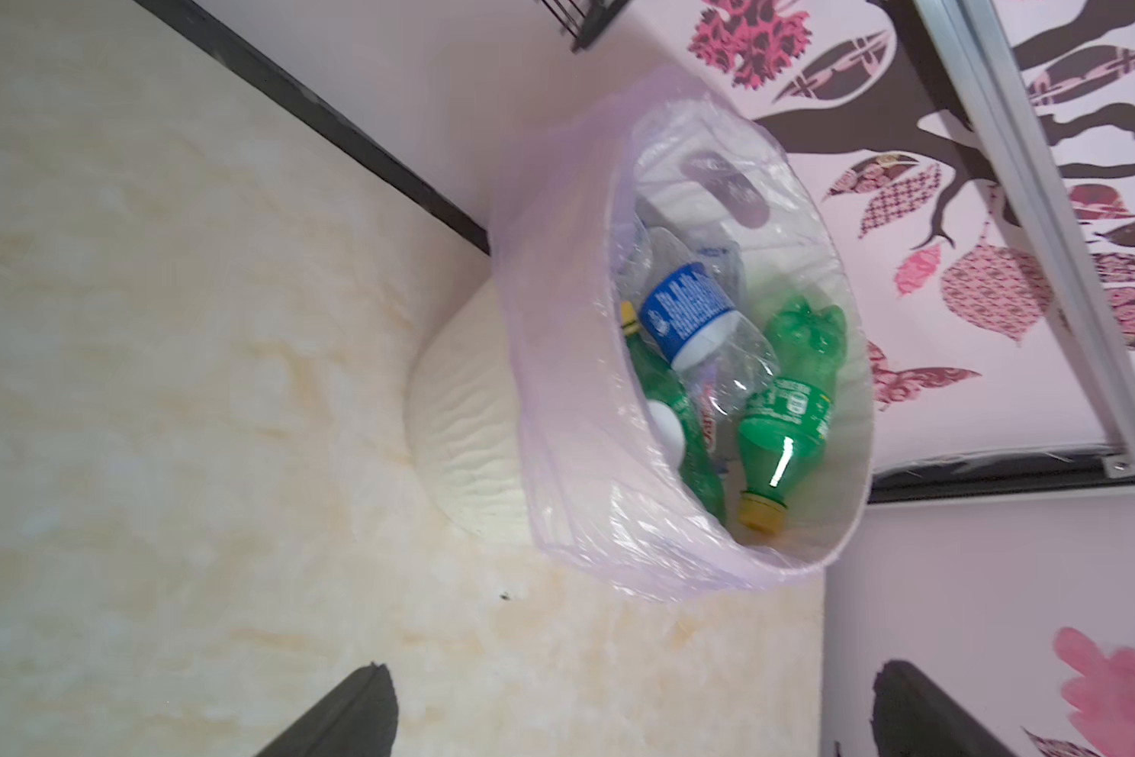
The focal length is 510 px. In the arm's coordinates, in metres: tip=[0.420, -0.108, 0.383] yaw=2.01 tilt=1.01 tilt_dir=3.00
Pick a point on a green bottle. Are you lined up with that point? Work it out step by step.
Green bottle: pixel (786, 415)
Where the gripper would land if lowered straight down: (272, 619)
Gap right in the image ~ 0.228 m
Gap up in the image ~ 0.121 m
Image right, in the arm's axes = (cos(yaw), sin(yaw)) = (cos(2.01), sin(2.01)) = (-0.425, 0.905)
Image up, in the arm's axes = (-sin(yaw), cos(yaw)) = (-0.905, -0.425)
Move = gap right * image right + gap up * image up = 0.228 * (-0.425, 0.905) + 0.121 * (-0.905, -0.425) = (-0.206, 0.155) m
Goal = tip + move = (0.420, -0.108) + (-0.206, 0.155) = (0.214, 0.047) m
Length of the move = sqrt((-0.206)**2 + 0.155**2) = 0.258 m
Lined up (within 0.02 m)? 0.258 >= 0.02, so no
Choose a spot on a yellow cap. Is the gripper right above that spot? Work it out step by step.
Yellow cap: pixel (760, 513)
Where the gripper would land if lowered straight down: (272, 619)
Gap right in the image ~ 0.233 m
Gap up in the image ~ 0.063 m
Image right, in the arm's axes = (cos(yaw), sin(yaw)) = (cos(2.01), sin(2.01)) = (-0.425, 0.905)
Image up, in the arm's axes = (-sin(yaw), cos(yaw)) = (-0.905, -0.425)
Move = gap right * image right + gap up * image up = 0.233 * (-0.425, 0.905) + 0.063 * (-0.905, -0.425) = (-0.156, 0.184) m
Goal = tip + move = (0.420, -0.108) + (-0.156, 0.184) = (0.264, 0.076) m
Length of the move = sqrt((-0.156)**2 + 0.184**2) = 0.241 m
Lined up (within 0.02 m)? 0.241 >= 0.02, so no
